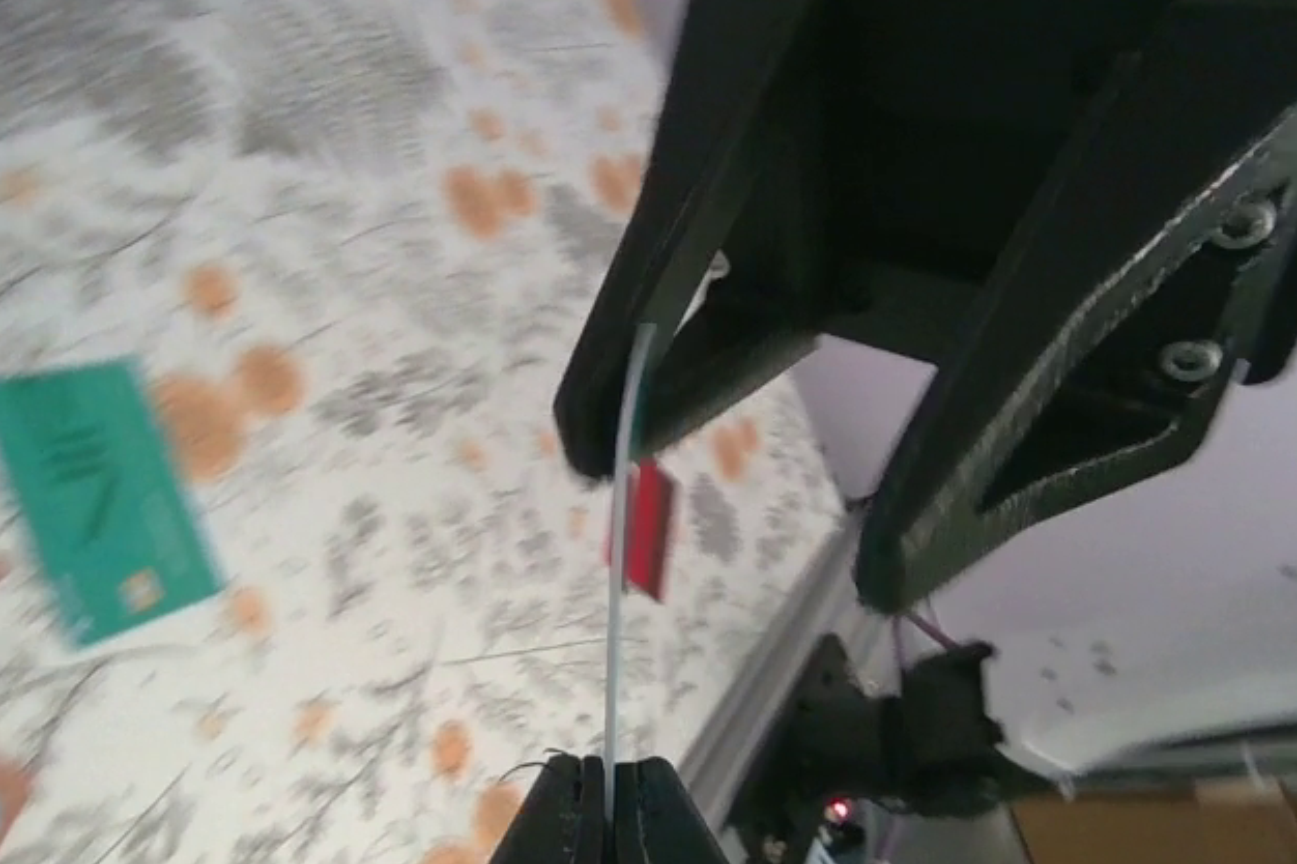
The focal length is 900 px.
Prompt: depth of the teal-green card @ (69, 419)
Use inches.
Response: 11.1 in.

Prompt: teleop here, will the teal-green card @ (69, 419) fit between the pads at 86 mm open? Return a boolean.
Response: True

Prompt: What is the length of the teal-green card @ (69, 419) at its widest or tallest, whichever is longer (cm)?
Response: 8.4 cm.

